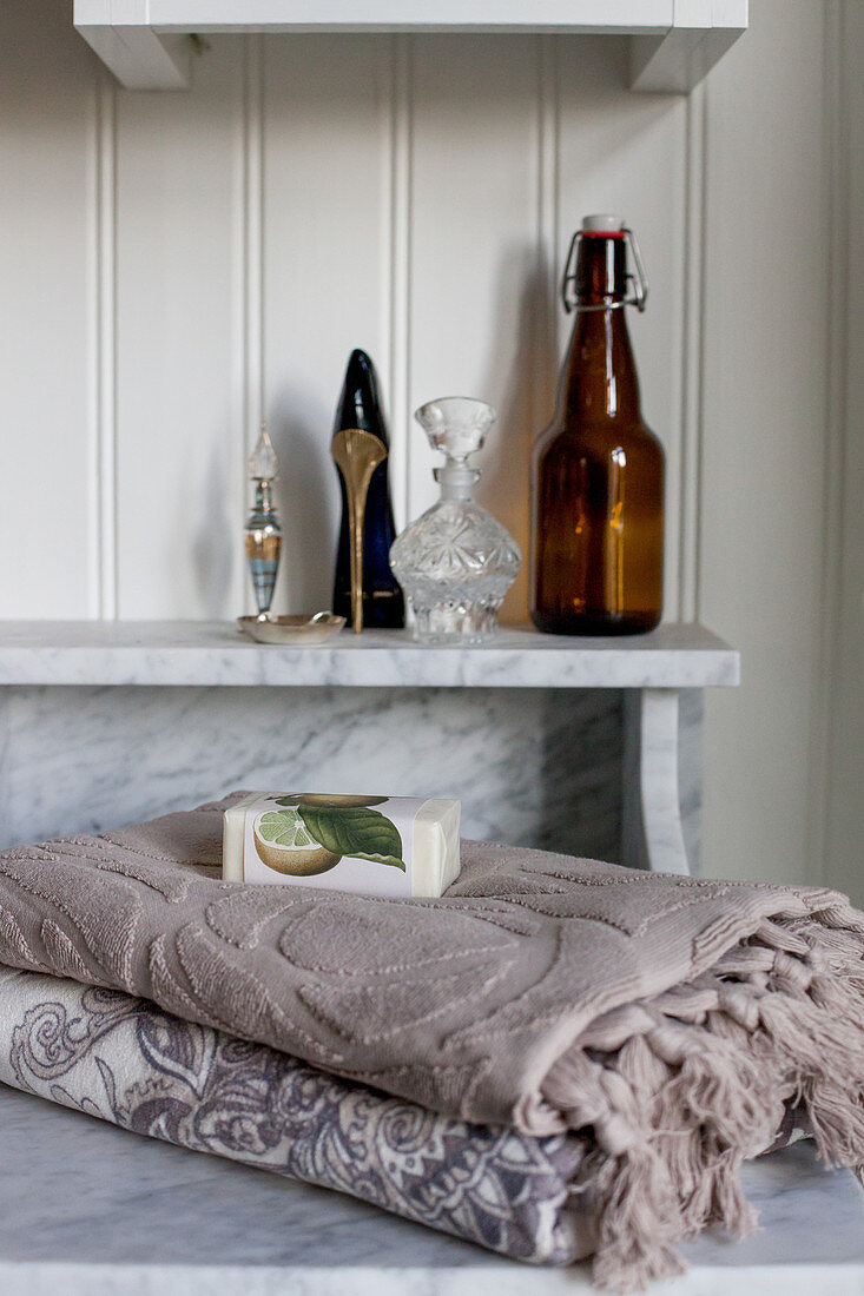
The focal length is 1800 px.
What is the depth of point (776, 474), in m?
1.147
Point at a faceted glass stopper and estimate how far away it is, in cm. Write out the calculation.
Location: (456, 424)
Opposite edges: (416, 420), (490, 425)
Span in pixels = sqrt((490 - 416)**2 + (425 - 420)**2) = 74 px
True span ~ 4.3 cm
Distance from the camera = focal length * true span / span in pixels = 1800 * 4.3 / 74 = 104.6 cm
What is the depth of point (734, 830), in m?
1.161
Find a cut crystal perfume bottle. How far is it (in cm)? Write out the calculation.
Location: (455, 536)
Opposite edges: (455, 397), (455, 640)
Span in pixels = 640 - 397 = 243 px
True span ~ 14.0 cm
Distance from the camera = focal length * true span / span in pixels = 1800 * 14.0 / 243 = 103.7 cm
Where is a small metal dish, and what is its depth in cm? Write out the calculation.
Location: (292, 629)
Opposite edges: (242, 629), (342, 627)
Span in pixels = sqrt((342 - 242)**2 + (629 - 627)**2) = 100 px
True span ~ 5.6 cm
Distance from the camera = focal length * true span / span in pixels = 1800 * 5.6 / 100 = 100.8 cm
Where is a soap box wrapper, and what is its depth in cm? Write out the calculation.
Location: (344, 841)
Opposite edges: (224, 837), (459, 846)
Span in pixels = sqrt((459 - 224)**2 + (846 - 837)**2) = 235 px
True span ~ 11.0 cm
Distance from the camera = focal length * true span / span in pixels = 1800 * 11.0 / 235 = 84.3 cm
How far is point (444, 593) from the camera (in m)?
1.033
